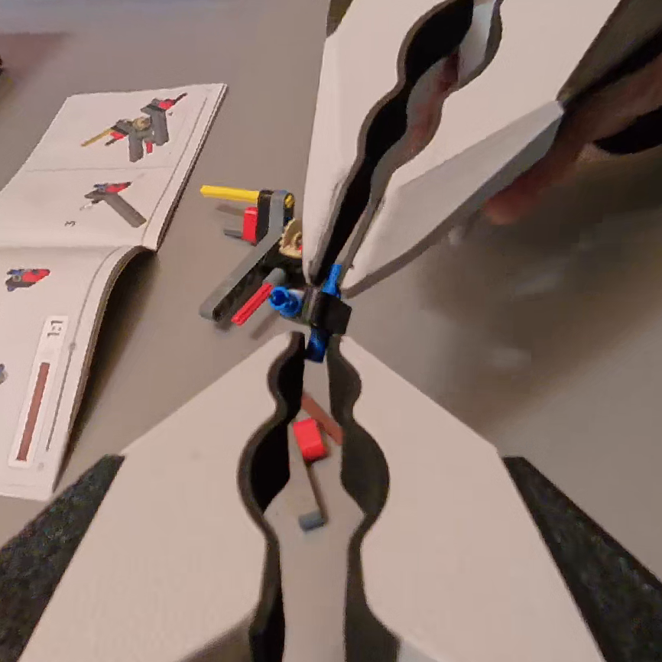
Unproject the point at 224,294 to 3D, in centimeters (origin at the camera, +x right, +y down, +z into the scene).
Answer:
(-4.4, -1.3, 25.6)

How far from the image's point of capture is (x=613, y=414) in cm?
21.1

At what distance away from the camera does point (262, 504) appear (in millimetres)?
105

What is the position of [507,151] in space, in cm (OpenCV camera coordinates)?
(4.0, -4.0, 14.8)

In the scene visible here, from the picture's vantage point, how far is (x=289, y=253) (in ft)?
0.86

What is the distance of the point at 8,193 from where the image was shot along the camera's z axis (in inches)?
13.41

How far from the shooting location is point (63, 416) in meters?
0.23

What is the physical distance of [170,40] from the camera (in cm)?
43.2

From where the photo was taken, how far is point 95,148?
0.36 metres

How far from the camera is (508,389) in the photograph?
0.22 meters

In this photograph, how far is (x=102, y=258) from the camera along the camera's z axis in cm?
27.0
